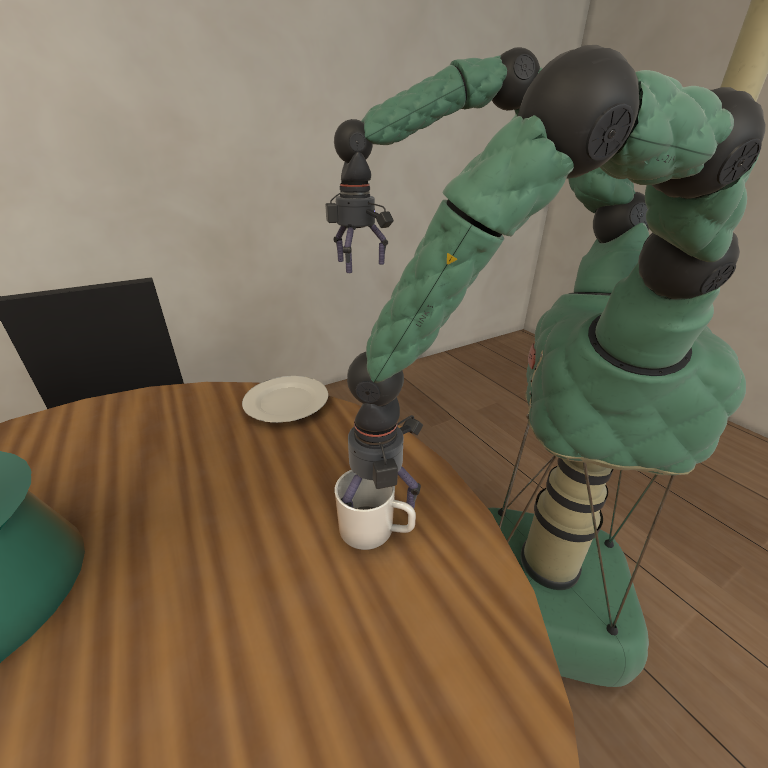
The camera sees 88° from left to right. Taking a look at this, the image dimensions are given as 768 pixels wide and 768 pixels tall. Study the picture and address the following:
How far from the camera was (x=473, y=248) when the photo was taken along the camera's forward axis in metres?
0.387

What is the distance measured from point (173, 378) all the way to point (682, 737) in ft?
6.385

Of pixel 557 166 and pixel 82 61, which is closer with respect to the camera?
pixel 557 166

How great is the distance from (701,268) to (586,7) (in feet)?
9.055

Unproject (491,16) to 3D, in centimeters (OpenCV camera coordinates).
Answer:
(55.0, -188.0, 201.2)

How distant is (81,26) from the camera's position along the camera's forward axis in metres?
1.327

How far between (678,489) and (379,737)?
1.896 meters

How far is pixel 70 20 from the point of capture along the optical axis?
1309mm

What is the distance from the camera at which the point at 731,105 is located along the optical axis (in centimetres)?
38.7

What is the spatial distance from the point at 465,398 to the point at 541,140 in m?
2.102

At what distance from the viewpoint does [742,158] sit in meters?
0.401

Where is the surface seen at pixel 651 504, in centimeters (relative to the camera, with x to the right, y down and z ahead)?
(114.8, 51.7, 168.8)

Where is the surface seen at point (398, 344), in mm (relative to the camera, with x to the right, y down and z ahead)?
(17, -46, 458)

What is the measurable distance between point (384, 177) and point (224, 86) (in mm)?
832

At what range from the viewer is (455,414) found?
2247mm

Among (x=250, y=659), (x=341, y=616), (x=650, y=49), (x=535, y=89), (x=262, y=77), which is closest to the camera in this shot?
(x=535, y=89)

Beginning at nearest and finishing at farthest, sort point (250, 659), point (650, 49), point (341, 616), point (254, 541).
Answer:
point (250, 659), point (341, 616), point (254, 541), point (650, 49)

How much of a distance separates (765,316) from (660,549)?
136.8cm

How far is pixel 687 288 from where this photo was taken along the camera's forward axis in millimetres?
553

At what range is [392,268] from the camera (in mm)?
2383

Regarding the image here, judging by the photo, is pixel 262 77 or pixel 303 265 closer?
pixel 262 77

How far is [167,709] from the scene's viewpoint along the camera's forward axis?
43.0 cm

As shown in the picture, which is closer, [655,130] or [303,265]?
[655,130]
